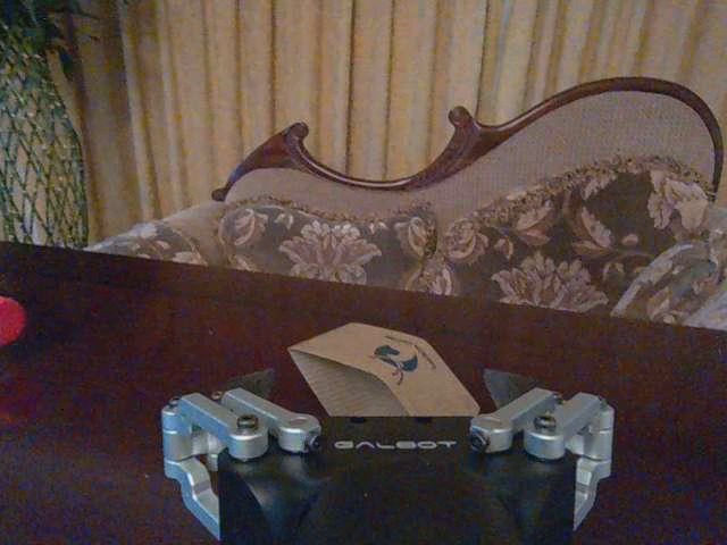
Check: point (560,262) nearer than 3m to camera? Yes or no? yes
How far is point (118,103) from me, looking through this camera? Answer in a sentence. I'd say 2.20m.
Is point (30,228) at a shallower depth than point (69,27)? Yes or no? yes
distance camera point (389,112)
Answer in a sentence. It's about 1.99m away.
